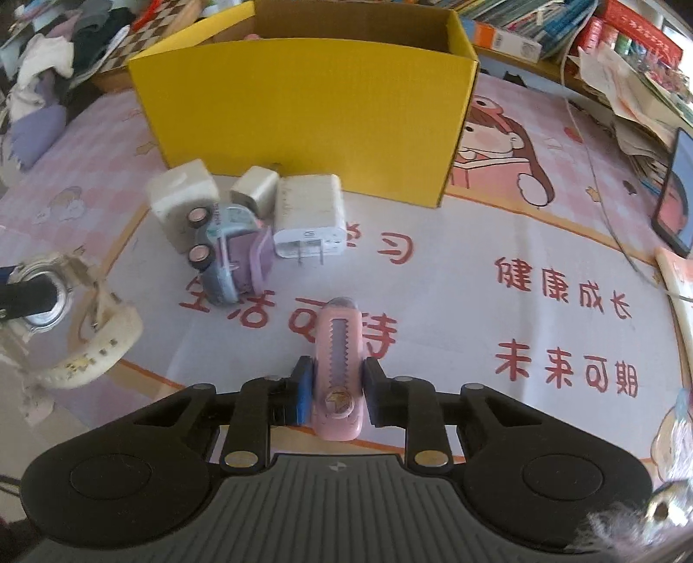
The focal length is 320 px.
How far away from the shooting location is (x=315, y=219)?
0.186 meters

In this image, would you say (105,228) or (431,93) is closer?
(431,93)

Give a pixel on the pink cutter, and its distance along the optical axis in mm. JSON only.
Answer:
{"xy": [337, 360], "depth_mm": 133}

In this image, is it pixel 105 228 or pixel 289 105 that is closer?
pixel 289 105

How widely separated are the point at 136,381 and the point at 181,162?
0.603 feet

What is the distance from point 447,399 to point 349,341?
58mm

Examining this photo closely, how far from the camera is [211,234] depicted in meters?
0.164

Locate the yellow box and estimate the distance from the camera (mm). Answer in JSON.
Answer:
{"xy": [303, 117], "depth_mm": 184}

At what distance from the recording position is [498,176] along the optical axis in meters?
0.251

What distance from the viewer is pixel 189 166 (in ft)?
0.588

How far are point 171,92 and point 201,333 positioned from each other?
0.172 metres

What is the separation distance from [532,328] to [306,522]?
188 millimetres

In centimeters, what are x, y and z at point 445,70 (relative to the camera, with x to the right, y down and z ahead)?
(5.7, -11.5, 13.5)

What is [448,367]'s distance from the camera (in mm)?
167

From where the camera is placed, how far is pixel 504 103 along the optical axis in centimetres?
33.5

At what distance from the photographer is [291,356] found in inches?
6.76

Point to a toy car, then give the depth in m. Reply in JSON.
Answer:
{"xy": [230, 251], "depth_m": 0.164}

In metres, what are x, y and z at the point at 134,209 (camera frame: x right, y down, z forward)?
(-0.175, -0.068, 0.234)

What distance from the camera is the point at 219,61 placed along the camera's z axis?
0.154 metres

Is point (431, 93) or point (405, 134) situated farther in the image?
point (405, 134)
